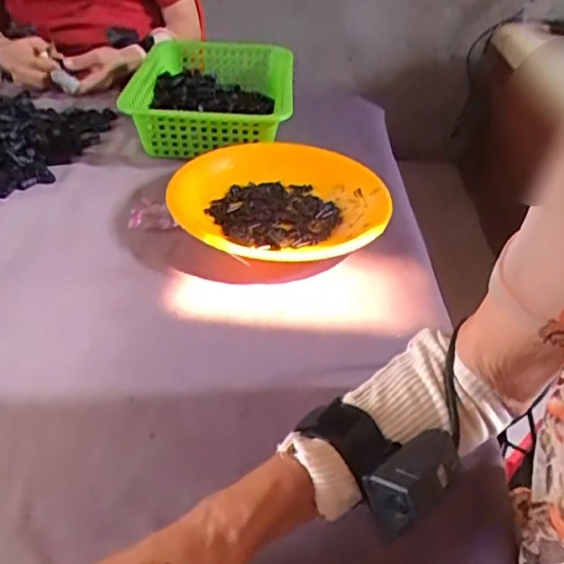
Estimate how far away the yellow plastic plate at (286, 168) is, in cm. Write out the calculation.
Edges: (165, 202), (392, 202)
True size ~ 26.1 cm
Size in the image = 392 - 165 = 227 px
Focal length ~ 550 px
Depth = focal length * true size / size in the image = 550 * 26.1 / 227 = 63.2 cm
